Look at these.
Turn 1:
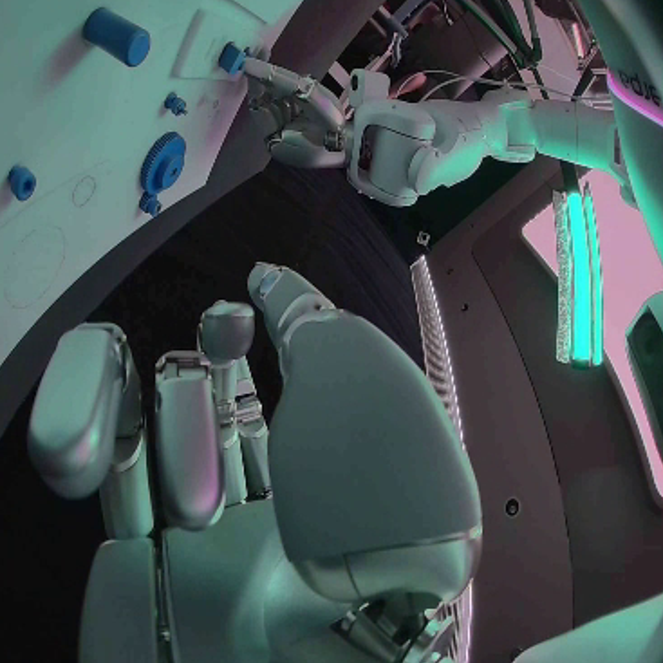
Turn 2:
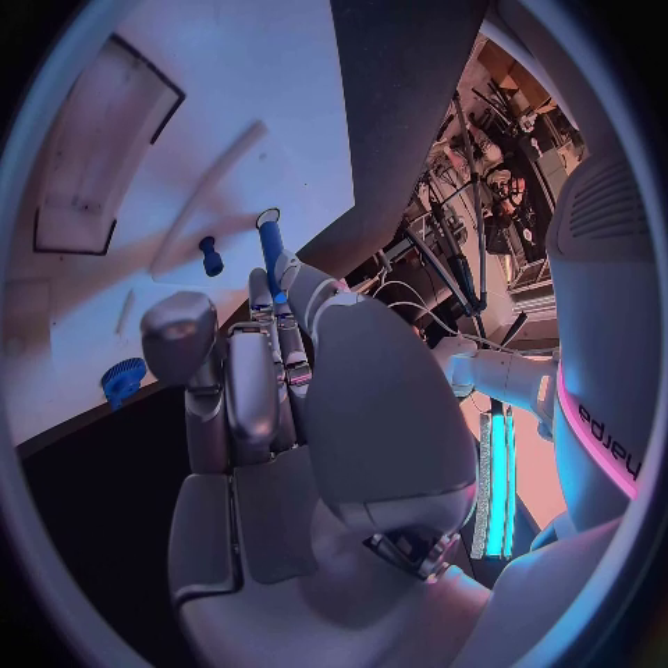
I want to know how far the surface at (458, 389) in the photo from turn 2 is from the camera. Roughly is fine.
Depth: 38 cm.
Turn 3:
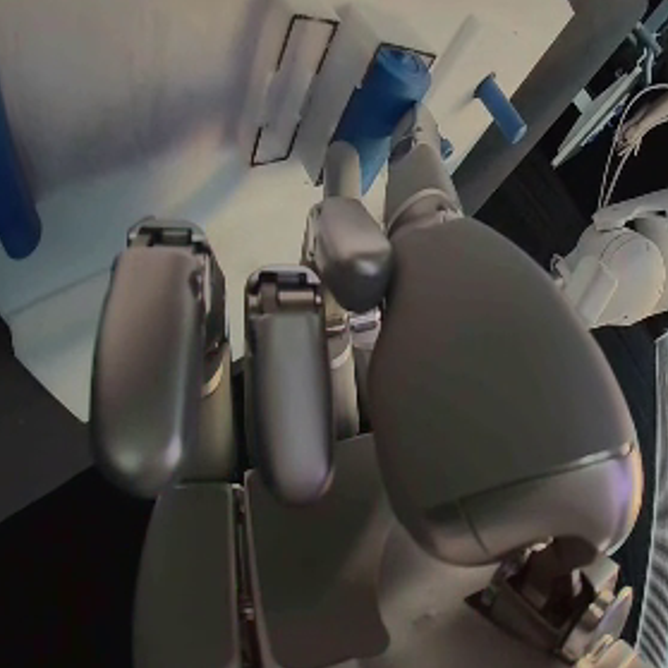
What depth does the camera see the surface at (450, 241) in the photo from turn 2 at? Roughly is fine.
I'd estimate 56 cm.
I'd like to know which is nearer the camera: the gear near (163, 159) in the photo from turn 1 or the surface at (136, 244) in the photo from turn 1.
The gear near (163, 159) in the photo from turn 1 is closer to the camera.
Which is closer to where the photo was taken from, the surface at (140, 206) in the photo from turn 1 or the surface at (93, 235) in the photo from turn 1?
It's the surface at (93, 235) in the photo from turn 1.
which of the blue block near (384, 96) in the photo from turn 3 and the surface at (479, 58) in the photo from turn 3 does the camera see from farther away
The surface at (479, 58) in the photo from turn 3 is the farther one.
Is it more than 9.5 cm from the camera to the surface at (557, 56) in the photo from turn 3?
yes
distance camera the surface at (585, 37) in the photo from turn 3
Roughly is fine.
Approximately 23 cm.
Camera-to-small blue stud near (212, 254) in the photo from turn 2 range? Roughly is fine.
That's 11 cm.
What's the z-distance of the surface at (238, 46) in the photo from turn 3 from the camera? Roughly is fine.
It's 9 cm away.
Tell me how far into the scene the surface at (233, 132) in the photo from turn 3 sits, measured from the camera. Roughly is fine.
That's 12 cm.
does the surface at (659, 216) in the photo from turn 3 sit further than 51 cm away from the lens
no
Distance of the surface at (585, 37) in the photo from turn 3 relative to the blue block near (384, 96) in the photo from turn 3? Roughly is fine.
Roughly 36 cm.
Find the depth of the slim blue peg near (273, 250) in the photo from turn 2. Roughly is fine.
Roughly 13 cm from the viewpoint.
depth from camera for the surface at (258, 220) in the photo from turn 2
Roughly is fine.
About 13 cm.
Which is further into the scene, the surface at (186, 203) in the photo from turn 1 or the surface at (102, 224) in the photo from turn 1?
That's the surface at (186, 203) in the photo from turn 1.
